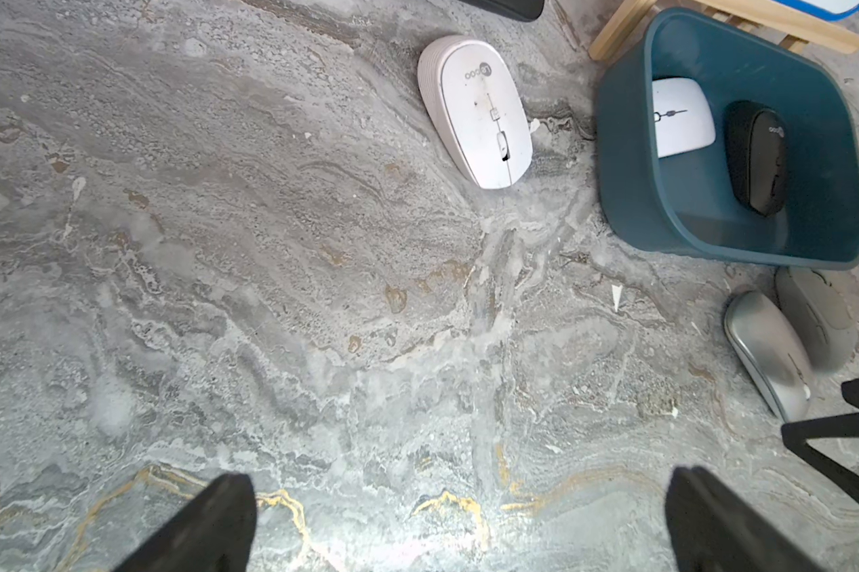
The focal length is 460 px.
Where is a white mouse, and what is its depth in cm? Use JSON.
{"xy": [466, 84], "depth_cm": 27.7}
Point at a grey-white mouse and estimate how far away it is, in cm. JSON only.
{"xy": [759, 332], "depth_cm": 36.6}
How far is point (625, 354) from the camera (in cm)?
32.3
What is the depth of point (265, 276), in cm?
23.8
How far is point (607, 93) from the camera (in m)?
0.33
